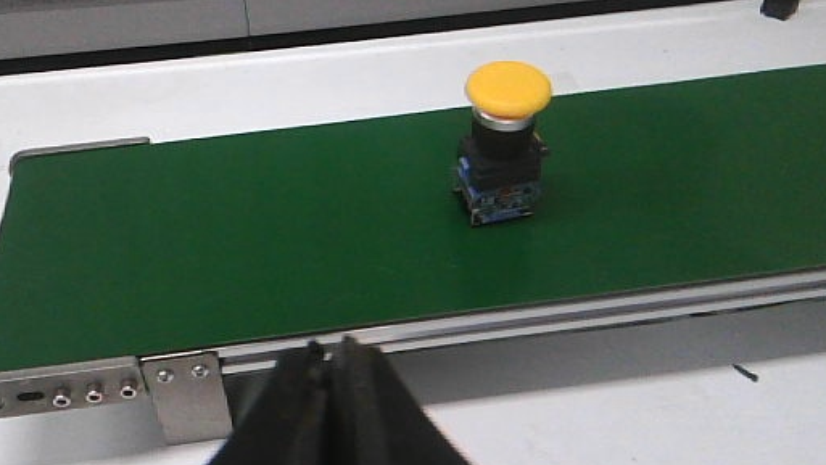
Q: Tell me the width of the yellow-capped button at pixel (506, 89) in the real world. Roughly is fine.
A: 37 mm
Q: Distance of the yellow-capped button at pixel (506, 89) from the lens? Roughly is fine.
A: 351 mm
Q: Let me check the distance from the long green conveyor belt at pixel (223, 242) to the yellow-capped button at pixel (506, 89). Roughly is fine.
A: 155 mm
